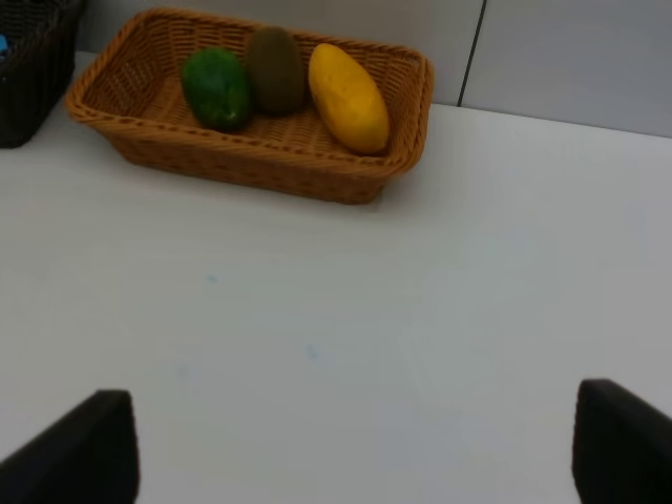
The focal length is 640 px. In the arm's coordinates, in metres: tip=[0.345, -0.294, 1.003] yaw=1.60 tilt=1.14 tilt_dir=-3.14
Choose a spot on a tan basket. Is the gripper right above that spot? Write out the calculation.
Tan basket: at (263, 173)
Going straight down, the gripper lands: below the picture
Error right in the picture ≈ -0.040 m
Error up in the picture ≈ 0.359 m
Picture right, in the arm's axes = (cos(yaw), sin(yaw)) = (cos(1.60), sin(1.60)) = (-0.029, 1.000)
Picture up, in the arm's axes = (-sin(yaw), cos(yaw)) = (-1.000, -0.029)
Move = error right × picture right + error up × picture up = -0.040 × (-0.029, 1.000) + 0.359 × (-1.000, -0.029) = (-0.358, -0.050) m
New position = tip + move = (0.345, -0.294) + (-0.358, -0.050) = (-0.013, -0.344) m
Length of the move = √((-0.358)² + (-0.050)²) = 0.361 m
Lined up (within 0.02 m)? 0.361 ≥ 0.02, so no
